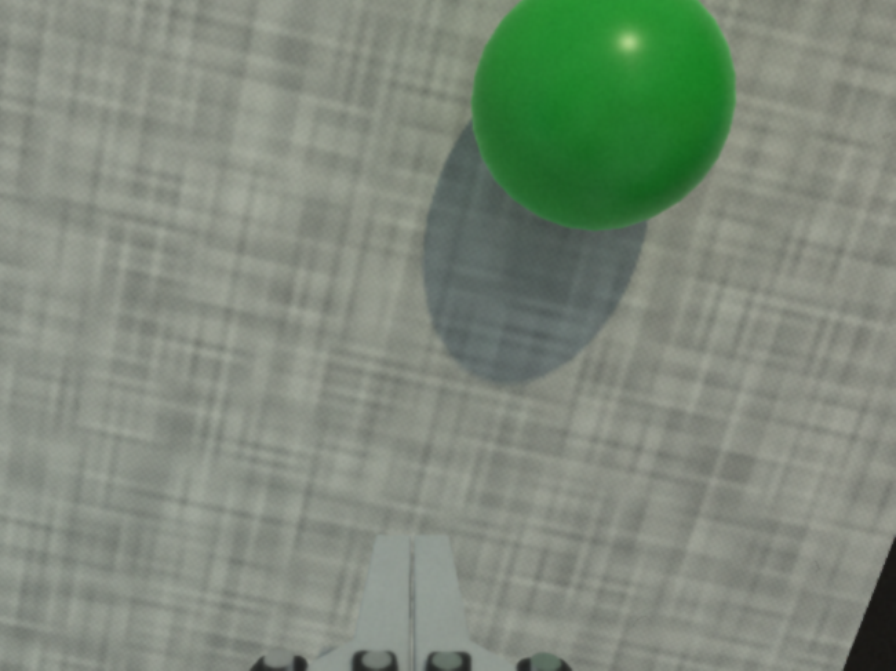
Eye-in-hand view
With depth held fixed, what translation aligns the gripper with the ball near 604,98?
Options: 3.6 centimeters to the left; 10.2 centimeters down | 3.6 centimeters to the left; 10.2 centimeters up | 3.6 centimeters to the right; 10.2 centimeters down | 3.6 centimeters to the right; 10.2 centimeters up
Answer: 3.6 centimeters to the right; 10.2 centimeters up
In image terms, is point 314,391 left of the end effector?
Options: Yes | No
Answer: Yes
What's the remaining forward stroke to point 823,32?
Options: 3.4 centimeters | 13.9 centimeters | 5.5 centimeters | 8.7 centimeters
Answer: 5.5 centimeters
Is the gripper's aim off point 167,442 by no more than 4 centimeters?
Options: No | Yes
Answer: No
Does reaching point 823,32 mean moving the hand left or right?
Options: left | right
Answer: right
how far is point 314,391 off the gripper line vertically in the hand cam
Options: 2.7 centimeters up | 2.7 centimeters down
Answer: 2.7 centimeters up
